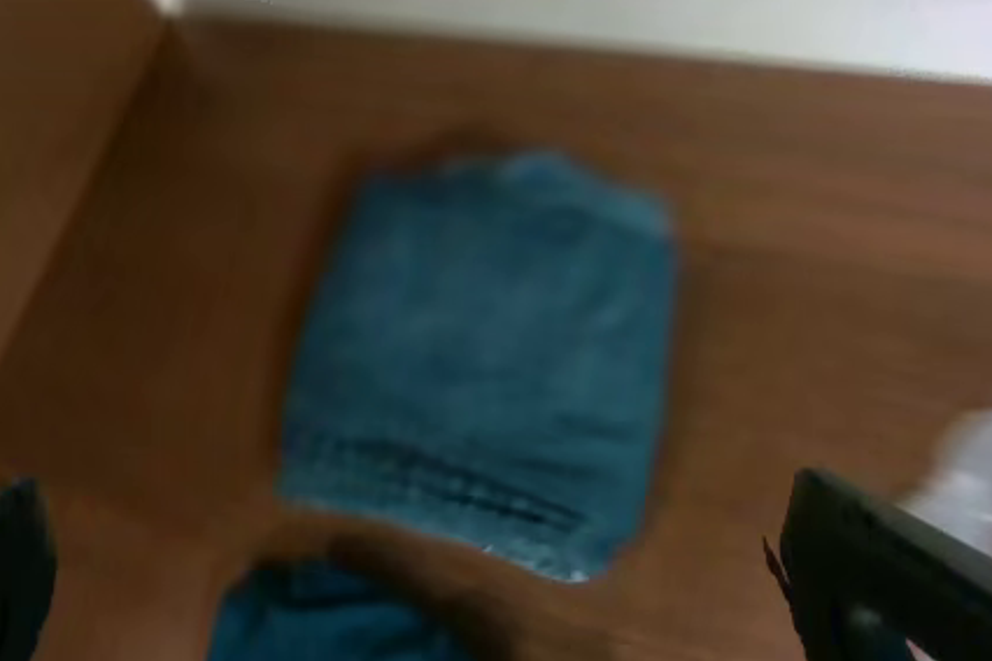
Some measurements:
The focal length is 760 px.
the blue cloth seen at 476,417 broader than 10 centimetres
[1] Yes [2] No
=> [1]
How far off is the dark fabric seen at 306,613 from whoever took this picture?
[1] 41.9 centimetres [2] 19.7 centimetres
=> [1]
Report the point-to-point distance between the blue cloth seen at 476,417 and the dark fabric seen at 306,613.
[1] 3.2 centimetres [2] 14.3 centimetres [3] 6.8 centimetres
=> [2]
